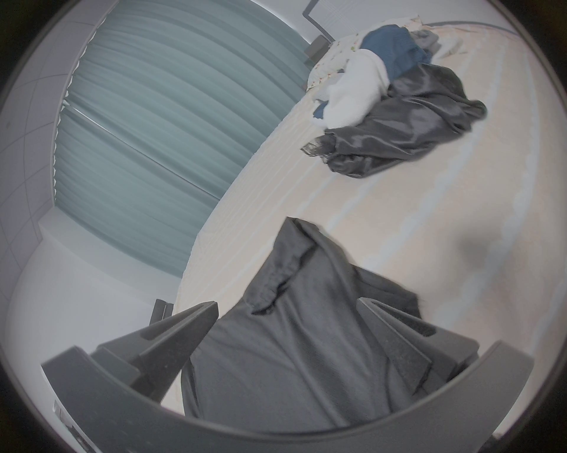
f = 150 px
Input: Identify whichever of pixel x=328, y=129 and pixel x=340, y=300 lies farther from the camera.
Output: pixel x=328, y=129
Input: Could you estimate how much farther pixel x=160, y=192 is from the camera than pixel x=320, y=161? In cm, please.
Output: 105.0
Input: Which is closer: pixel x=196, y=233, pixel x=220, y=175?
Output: pixel x=220, y=175
